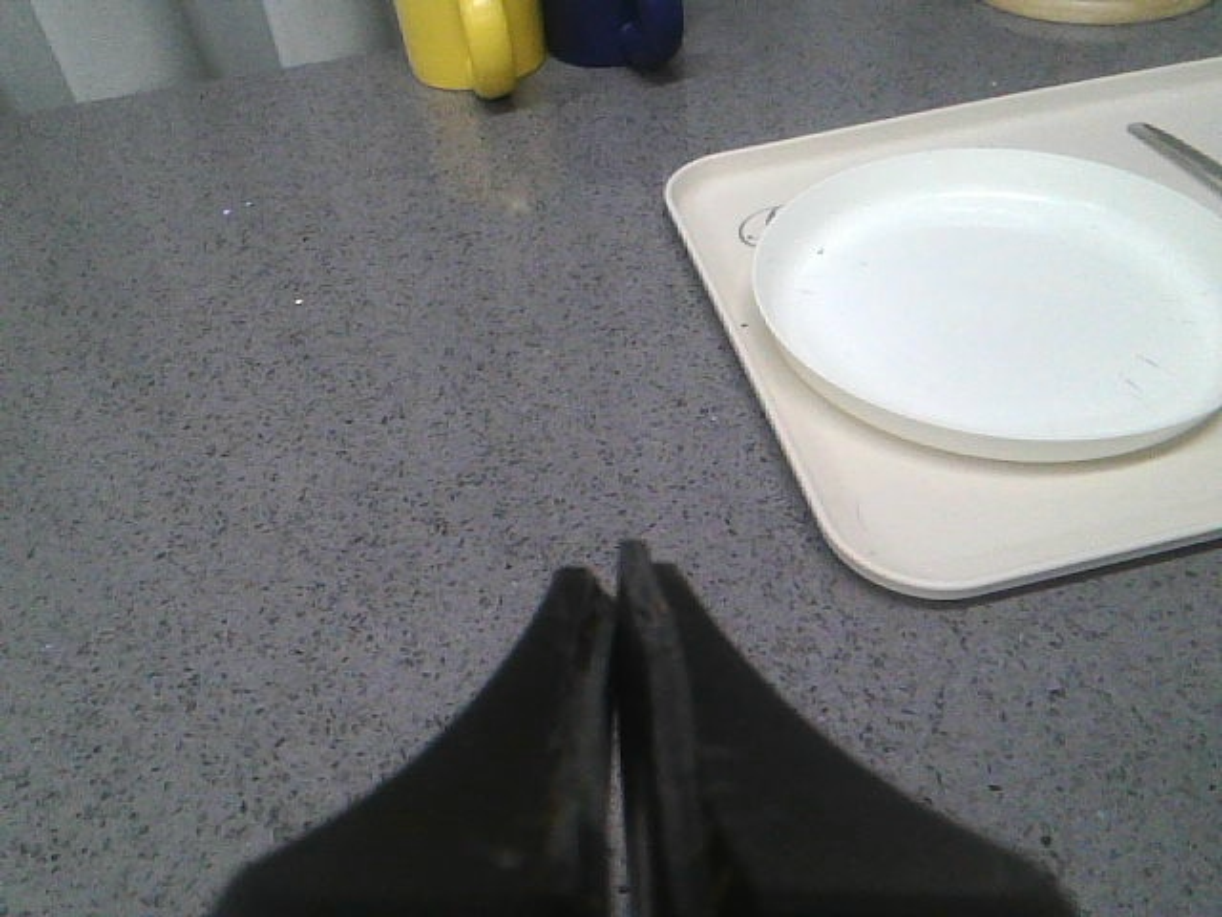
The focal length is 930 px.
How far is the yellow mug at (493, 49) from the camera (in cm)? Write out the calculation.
Real span ≈ 8.2 cm
Edge pixels: (407, 49), (543, 49)
Apparent span = 543 - 407 = 136 px
Distance = focal length × real span / apparent span = 930 × 8.2 / 136 = 56.1 cm
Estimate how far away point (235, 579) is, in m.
0.309
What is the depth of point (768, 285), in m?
0.379
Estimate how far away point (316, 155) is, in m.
0.529
